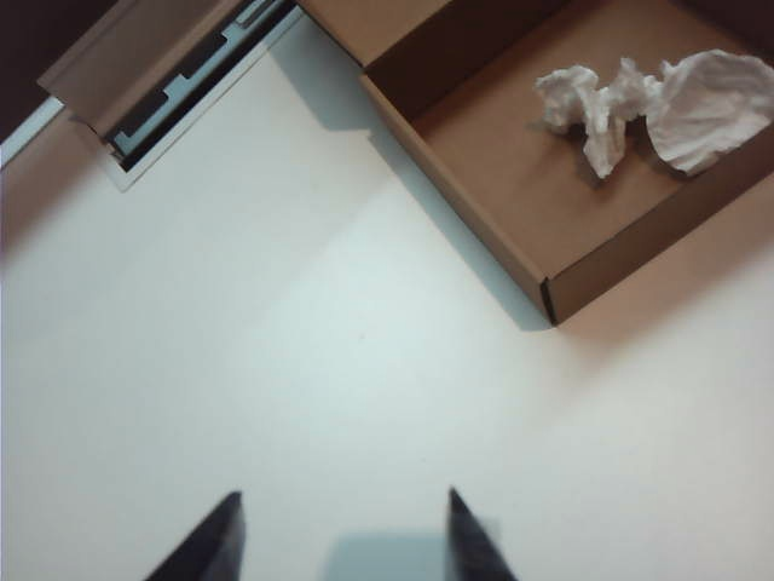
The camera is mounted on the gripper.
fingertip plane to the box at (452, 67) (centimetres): 34
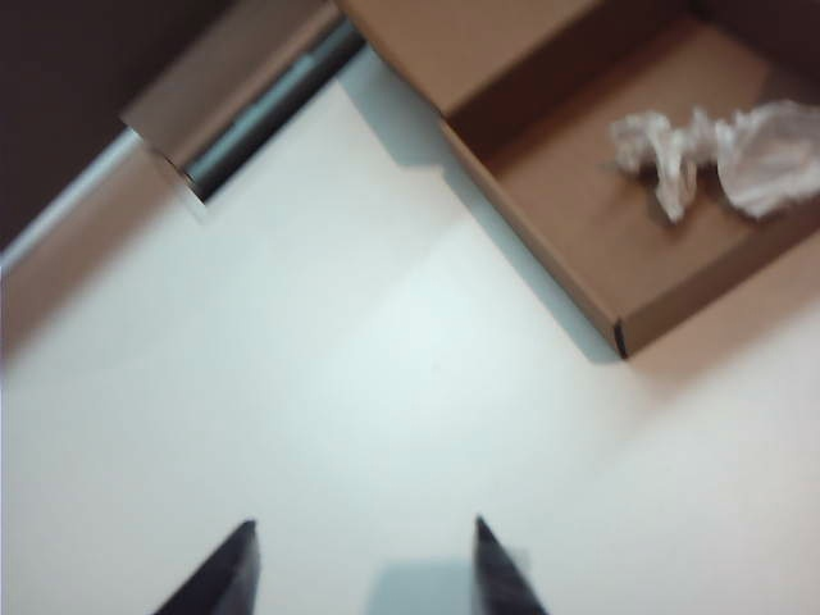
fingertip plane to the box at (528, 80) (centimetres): 35
